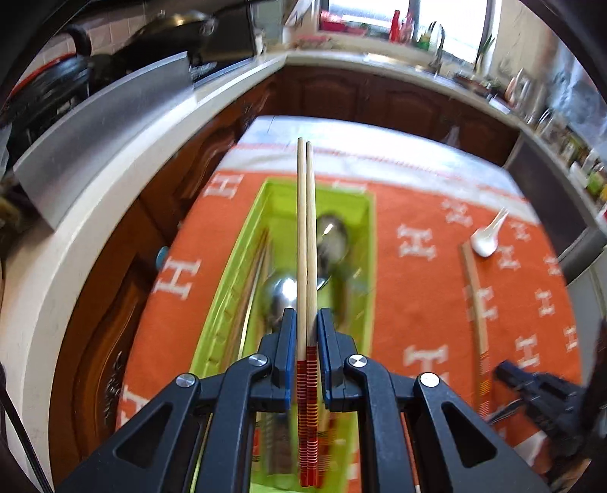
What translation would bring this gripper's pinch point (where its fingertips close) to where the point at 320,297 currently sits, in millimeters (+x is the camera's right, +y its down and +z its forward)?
(18, 3, 89)

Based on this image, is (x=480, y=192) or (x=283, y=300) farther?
(x=480, y=192)

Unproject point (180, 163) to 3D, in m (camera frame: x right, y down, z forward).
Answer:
(-0.191, -0.147, 0.307)

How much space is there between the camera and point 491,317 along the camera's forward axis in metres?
0.206

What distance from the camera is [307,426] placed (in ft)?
0.334

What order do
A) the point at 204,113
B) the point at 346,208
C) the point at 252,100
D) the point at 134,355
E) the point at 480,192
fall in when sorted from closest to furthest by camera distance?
the point at 134,355, the point at 346,208, the point at 204,113, the point at 480,192, the point at 252,100

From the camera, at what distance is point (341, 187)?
312 mm

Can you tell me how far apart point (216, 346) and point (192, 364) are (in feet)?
0.100

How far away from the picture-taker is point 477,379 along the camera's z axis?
168 mm

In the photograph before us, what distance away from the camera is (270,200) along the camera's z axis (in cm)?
25.8

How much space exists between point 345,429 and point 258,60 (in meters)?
0.892

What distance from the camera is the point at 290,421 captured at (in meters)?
0.149

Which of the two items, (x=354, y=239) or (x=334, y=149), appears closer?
(x=354, y=239)

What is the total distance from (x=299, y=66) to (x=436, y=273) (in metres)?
0.893

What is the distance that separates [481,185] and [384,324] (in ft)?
1.291

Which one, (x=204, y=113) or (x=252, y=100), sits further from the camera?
(x=252, y=100)

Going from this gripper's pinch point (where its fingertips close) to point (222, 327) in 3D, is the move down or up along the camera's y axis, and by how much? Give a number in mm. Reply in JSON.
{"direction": "down", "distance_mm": 21}

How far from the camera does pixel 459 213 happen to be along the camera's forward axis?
11.82 inches

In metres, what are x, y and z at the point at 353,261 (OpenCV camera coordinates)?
(0.052, 0.004, 0.233)

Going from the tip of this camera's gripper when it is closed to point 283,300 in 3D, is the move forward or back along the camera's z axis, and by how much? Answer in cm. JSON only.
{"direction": "forward", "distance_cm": 7.1}

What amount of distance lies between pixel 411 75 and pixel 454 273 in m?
0.849

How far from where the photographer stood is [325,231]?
0.792ft

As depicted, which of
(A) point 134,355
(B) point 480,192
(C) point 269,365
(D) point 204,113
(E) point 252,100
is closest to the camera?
(C) point 269,365

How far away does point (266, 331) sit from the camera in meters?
0.197

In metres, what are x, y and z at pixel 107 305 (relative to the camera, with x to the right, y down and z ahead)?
(-0.232, 0.057, 0.201)

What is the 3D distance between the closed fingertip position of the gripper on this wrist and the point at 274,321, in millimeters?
67

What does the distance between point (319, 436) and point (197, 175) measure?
0.424m
